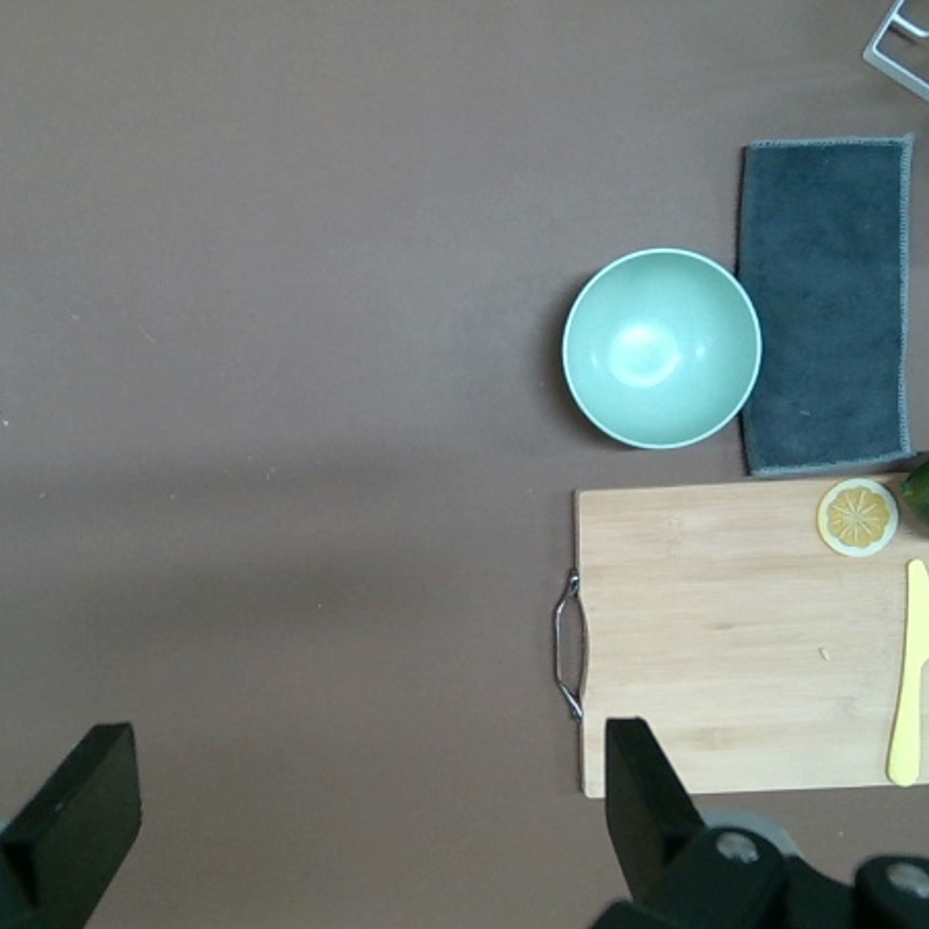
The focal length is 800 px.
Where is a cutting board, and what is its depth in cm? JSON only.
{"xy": [790, 636], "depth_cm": 58.9}
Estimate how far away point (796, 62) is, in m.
0.563
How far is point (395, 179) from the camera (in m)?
0.571
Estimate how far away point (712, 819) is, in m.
0.604
